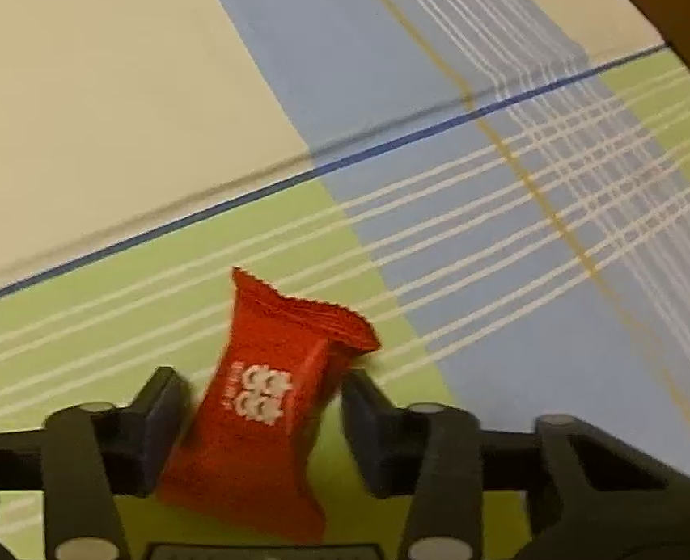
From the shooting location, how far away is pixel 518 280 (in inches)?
7.74

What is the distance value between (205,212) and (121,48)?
0.09 meters

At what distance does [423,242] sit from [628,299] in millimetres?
78

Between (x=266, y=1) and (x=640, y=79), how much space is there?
177 millimetres

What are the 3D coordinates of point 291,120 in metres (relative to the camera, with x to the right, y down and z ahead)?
(-0.019, -0.058, 0.213)

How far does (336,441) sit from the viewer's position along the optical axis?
0.545ft

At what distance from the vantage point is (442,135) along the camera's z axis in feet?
0.72

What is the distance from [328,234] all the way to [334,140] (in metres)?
0.04

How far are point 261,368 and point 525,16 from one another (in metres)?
0.21

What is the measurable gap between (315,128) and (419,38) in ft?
0.23

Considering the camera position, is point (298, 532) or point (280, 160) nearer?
point (298, 532)

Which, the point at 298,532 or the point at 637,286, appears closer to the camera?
the point at 298,532

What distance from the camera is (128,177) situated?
0.638ft

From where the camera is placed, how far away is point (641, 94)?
0.807ft

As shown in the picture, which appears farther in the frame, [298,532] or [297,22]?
[297,22]

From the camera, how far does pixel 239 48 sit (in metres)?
0.23

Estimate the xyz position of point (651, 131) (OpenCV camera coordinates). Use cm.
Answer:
(13.7, -6.2, 23.7)

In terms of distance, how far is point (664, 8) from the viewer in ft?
0.85

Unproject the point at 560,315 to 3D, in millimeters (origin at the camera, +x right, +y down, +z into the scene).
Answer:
(72, 12, 192)

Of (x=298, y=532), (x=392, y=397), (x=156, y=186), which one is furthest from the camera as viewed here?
(x=156, y=186)

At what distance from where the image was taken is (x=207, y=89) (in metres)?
0.21

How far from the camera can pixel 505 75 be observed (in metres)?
0.24

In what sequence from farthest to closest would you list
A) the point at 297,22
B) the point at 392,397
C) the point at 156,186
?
the point at 297,22, the point at 156,186, the point at 392,397
